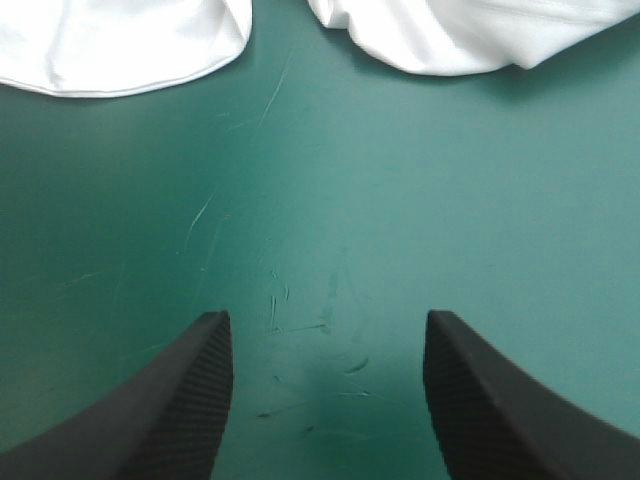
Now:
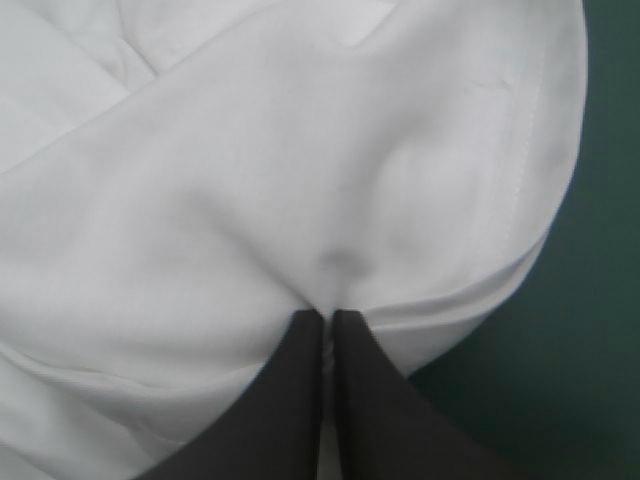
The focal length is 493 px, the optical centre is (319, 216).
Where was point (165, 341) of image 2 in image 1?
out of view
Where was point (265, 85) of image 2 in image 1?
out of view
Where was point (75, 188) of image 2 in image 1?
out of view
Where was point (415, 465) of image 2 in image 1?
on the gripper
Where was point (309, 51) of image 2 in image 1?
out of view
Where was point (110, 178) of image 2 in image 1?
out of view
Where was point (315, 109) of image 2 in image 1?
out of view
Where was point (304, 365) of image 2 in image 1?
on the gripper
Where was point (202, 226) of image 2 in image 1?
out of view
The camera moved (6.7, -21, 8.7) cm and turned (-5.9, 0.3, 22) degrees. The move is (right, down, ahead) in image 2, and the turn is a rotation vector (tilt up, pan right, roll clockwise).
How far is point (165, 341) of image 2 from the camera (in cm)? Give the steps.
Same point in image 1: out of view, so can't triangulate
Depth ~ 12.7 cm
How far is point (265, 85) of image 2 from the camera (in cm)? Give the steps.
Same point in image 1: out of view, so can't triangulate
Depth ~ 14.7 cm
